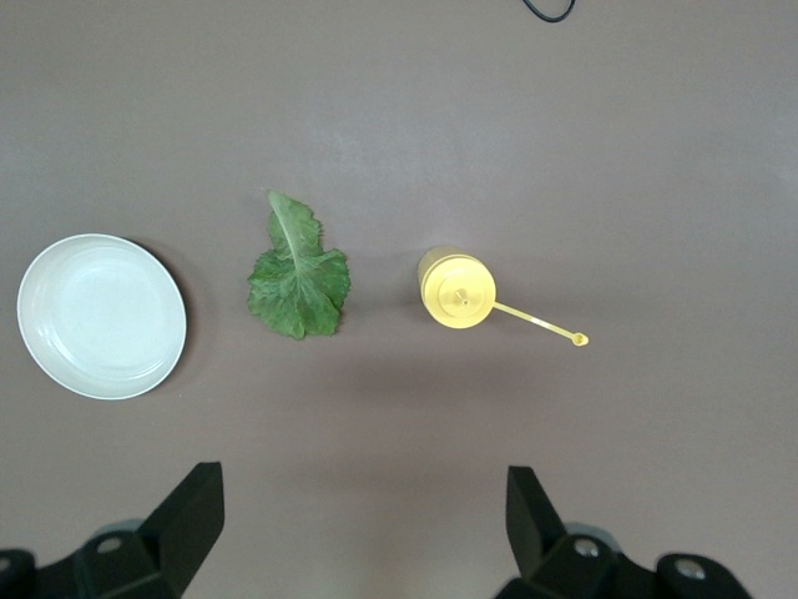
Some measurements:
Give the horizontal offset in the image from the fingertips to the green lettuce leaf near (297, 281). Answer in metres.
0.107 meters to the left.
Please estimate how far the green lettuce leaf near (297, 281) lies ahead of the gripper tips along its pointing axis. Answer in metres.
0.405 meters.
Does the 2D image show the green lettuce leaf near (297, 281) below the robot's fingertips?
No.
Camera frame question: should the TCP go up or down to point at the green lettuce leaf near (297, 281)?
Up.
